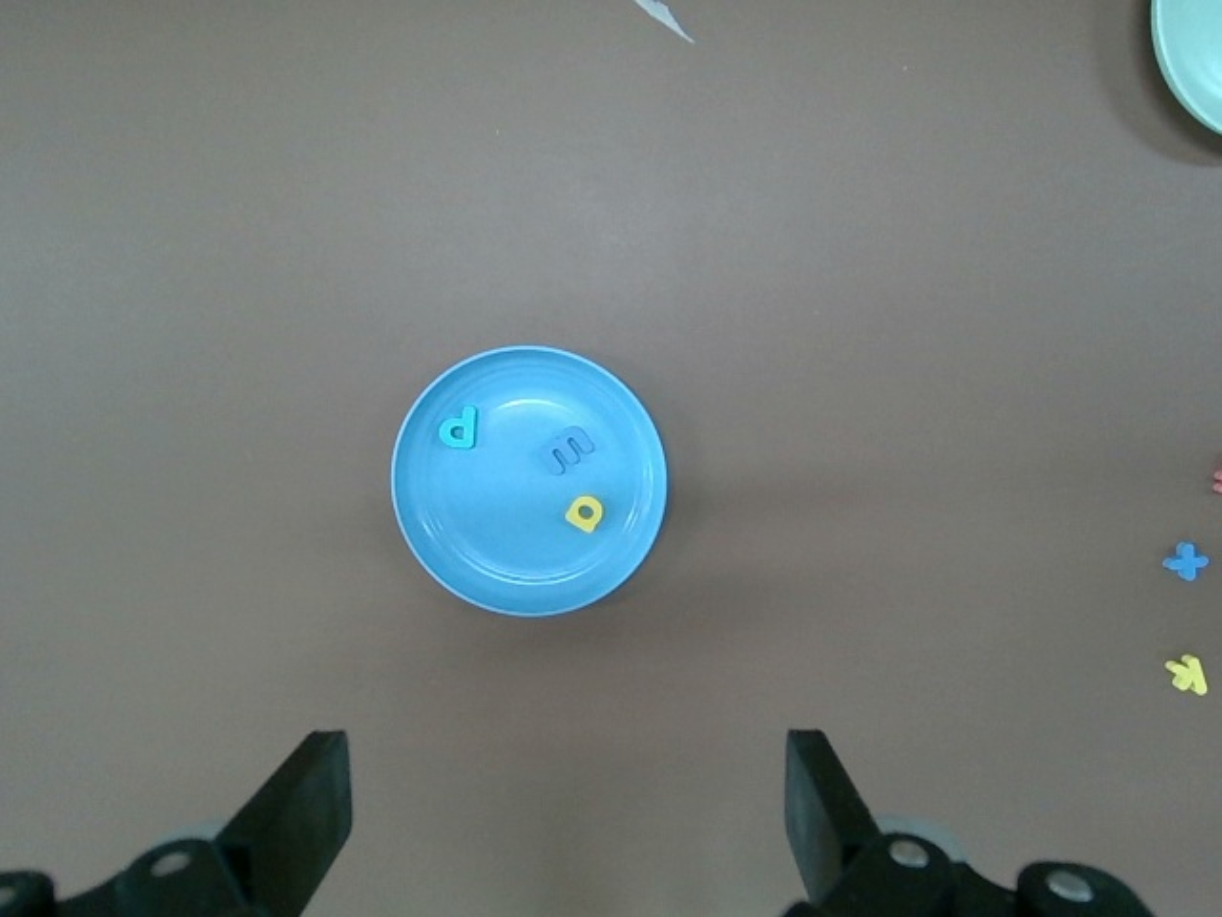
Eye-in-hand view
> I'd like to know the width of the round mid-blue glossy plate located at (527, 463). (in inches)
7.7
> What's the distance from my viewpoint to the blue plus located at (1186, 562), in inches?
22.3
